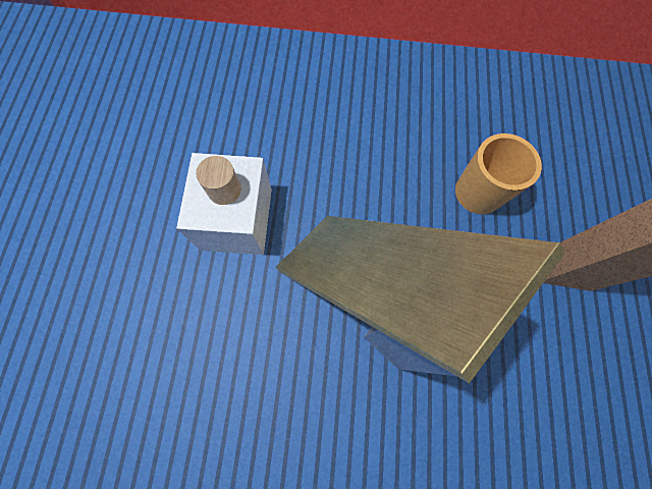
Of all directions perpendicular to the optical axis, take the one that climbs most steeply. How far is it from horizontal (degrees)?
18
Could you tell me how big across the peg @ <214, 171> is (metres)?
0.029
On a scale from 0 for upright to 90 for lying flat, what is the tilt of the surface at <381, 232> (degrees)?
35
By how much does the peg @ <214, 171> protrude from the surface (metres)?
0.031
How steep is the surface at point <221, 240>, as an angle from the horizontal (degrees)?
90
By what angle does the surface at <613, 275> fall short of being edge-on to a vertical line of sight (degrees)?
0
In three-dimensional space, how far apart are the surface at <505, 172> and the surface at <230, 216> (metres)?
0.279
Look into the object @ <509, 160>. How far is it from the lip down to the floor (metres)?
0.063
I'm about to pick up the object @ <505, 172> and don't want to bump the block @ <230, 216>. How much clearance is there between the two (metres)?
0.195
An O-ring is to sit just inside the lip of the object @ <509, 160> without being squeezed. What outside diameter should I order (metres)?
0.049
